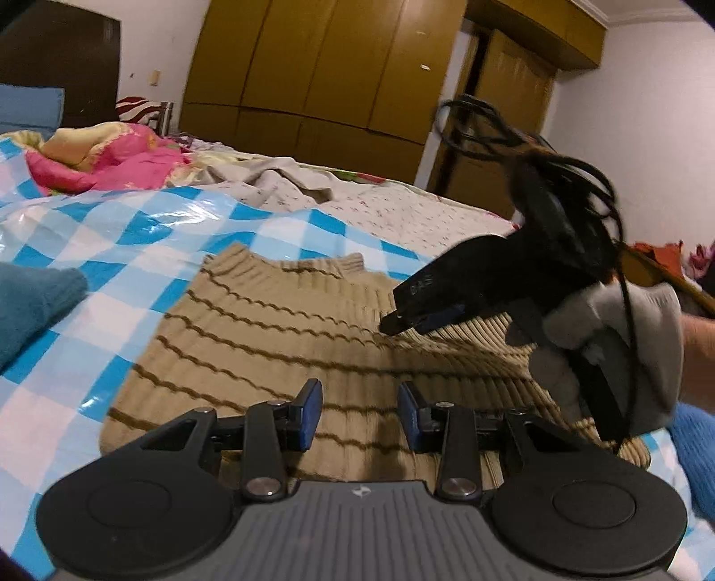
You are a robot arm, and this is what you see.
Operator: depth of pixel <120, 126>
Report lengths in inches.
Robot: 20.7 in
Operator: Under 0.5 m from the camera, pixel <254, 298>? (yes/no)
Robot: Yes
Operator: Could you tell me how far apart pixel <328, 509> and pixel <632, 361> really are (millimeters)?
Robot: 175 mm
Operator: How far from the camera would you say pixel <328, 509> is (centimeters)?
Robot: 5.4 cm
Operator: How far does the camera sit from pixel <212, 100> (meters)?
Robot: 1.695 m
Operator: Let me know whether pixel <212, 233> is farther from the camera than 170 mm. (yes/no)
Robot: Yes
